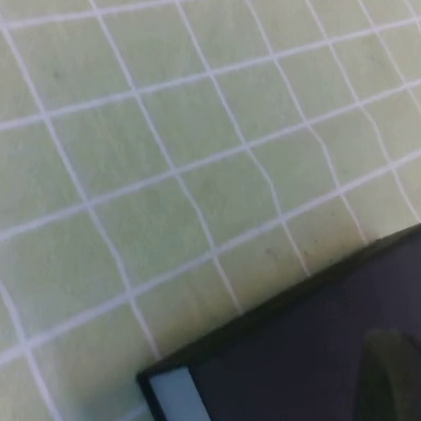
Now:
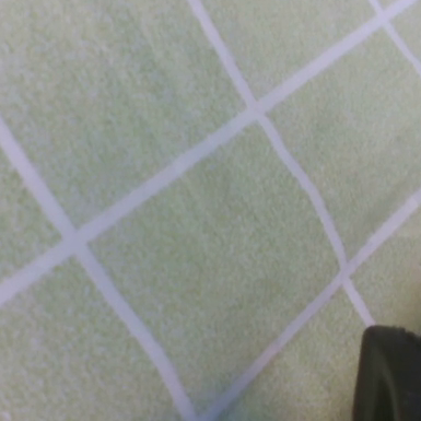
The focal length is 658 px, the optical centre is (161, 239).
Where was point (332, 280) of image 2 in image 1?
[205, 253]
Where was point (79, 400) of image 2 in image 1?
[79, 264]
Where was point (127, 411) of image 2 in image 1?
[98, 275]
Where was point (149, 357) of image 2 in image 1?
[111, 257]
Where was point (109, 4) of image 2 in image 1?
[112, 120]
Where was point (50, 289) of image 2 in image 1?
[73, 219]
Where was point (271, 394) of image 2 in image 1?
[167, 293]
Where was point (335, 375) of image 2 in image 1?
[202, 297]
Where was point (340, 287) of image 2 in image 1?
[211, 258]
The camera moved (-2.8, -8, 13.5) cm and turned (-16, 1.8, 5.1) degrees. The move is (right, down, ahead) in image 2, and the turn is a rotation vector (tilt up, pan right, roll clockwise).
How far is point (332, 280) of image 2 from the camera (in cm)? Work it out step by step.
Same point in image 1: (205, 253)
Lens distortion: small
Corrected for the turn = (205, 253) rotated by (16, -1.8, -5.1) degrees = (178, 63)
Parallax in y = 63 - 280 = -217 px
Pixels from centre = 63 - 239 = -176 px
Depth = (focal length * move down - pixels from centre * move ahead) / parallax = (658 * (-8) - (-176) * 13.5) / (-217) = (-5264 - (-2376)) / (-217) = -2888 / (-217) = 13.3 cm
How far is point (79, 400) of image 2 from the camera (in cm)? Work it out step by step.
Same point in image 1: (79, 264)
Lens distortion: small
Corrected for the turn = (79, 264) rotated by (16, -1.8, -5.1) degrees = (49, 86)
Parallax in y = 86 - 400 = -314 px
Pixels from centre = 86 - 239 = -153 px
Depth = (focal length * move down - pixels from centre * move ahead) / parallax = (658 * (-8) - (-153) * 13.5) / (-314) = (-5264 - (-2065.5)) / (-314) = -3198.5 / (-314) = 10.2 cm
